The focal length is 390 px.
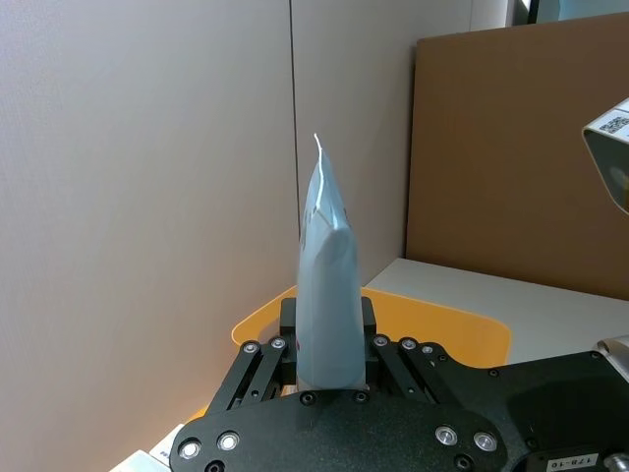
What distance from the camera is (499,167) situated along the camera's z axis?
2.695 ft

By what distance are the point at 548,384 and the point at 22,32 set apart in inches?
15.36

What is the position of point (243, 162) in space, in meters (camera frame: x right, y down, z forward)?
(-0.086, -0.092, 0.475)

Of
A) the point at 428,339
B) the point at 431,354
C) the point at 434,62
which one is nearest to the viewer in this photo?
the point at 431,354

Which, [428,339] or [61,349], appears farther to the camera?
[428,339]

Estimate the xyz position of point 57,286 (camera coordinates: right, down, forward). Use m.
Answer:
(-0.211, 0.040, 0.315)

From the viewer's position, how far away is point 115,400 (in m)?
0.377

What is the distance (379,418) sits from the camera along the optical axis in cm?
12.7

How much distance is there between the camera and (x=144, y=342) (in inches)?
15.55

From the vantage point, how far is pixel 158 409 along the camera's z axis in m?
0.423

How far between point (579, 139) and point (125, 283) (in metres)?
0.807

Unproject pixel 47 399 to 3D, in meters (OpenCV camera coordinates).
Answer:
(-0.225, 0.137, 0.323)

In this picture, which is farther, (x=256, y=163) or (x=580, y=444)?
(x=256, y=163)

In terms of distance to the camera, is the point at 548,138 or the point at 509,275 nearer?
the point at 548,138

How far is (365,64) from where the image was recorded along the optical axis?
2.259 ft

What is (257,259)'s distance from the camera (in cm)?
52.7

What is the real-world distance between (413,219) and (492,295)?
26.4cm

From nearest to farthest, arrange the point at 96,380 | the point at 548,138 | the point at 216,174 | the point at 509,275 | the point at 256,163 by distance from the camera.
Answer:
the point at 96,380 → the point at 216,174 → the point at 256,163 → the point at 548,138 → the point at 509,275

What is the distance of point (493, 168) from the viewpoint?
2.717ft

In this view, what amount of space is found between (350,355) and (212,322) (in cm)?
36.6

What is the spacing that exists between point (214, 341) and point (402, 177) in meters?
0.635

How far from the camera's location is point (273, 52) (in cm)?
48.6

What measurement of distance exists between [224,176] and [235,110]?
0.078 metres
